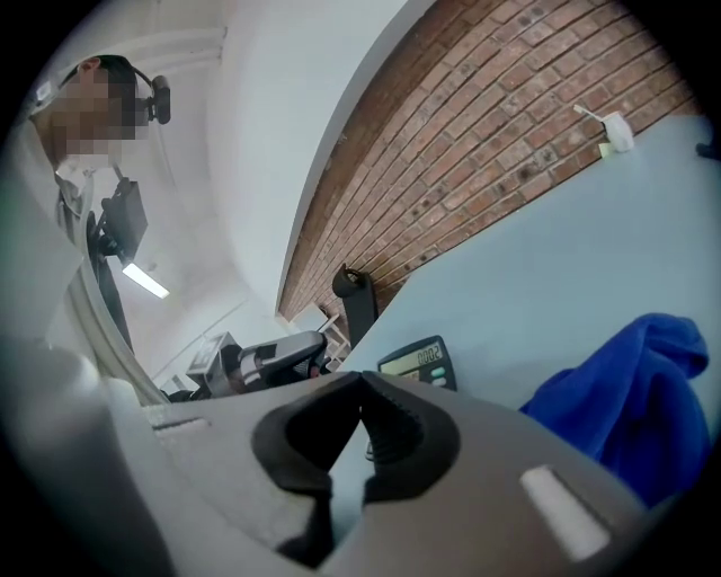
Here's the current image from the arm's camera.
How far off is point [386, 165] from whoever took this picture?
61.2cm

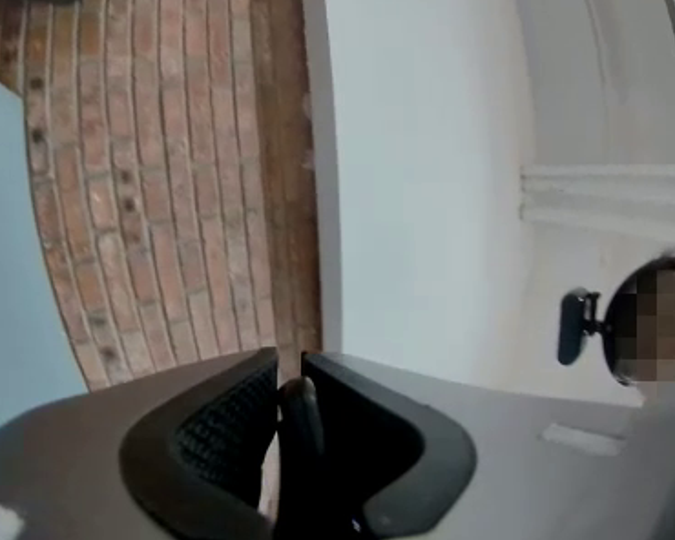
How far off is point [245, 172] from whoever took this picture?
62.9cm

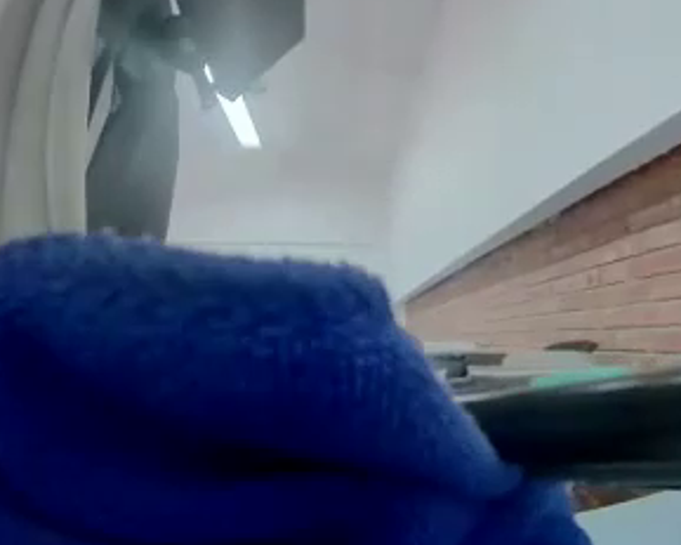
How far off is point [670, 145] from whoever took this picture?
55.9cm

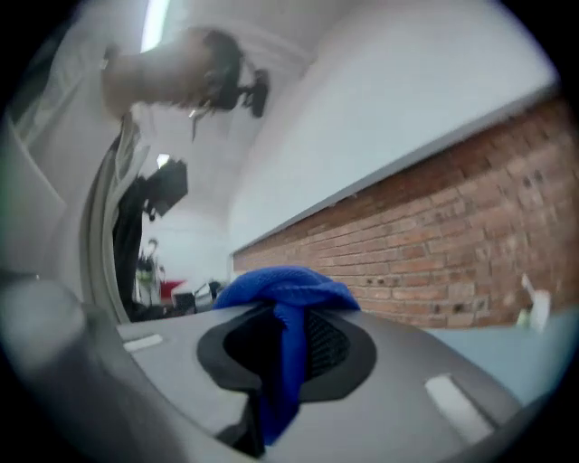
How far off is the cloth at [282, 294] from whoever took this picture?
9.4cm

